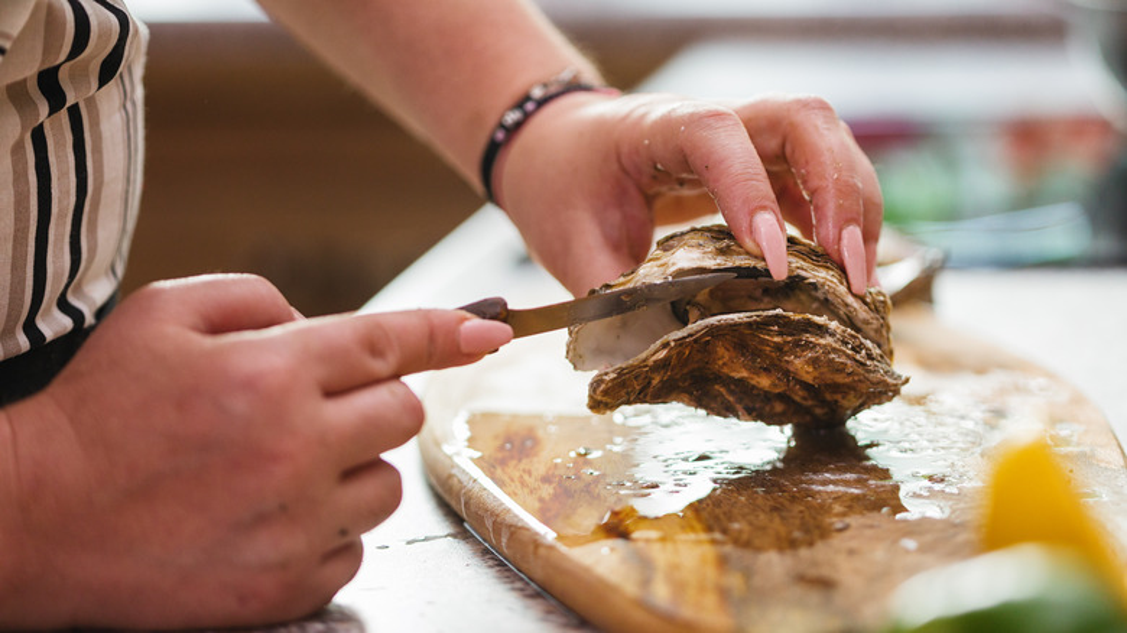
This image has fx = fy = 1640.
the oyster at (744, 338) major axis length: 10cm
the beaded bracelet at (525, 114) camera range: 62cm
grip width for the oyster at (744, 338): 6cm
